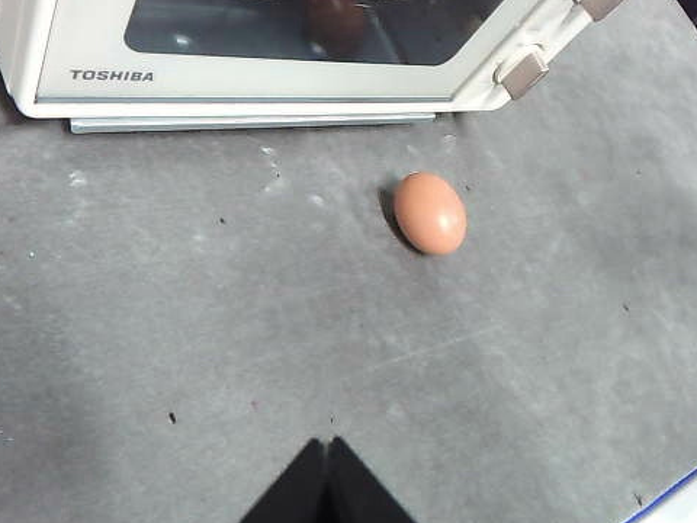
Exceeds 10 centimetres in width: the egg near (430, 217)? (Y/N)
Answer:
N.
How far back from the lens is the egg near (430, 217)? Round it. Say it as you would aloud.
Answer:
Forty-four centimetres.
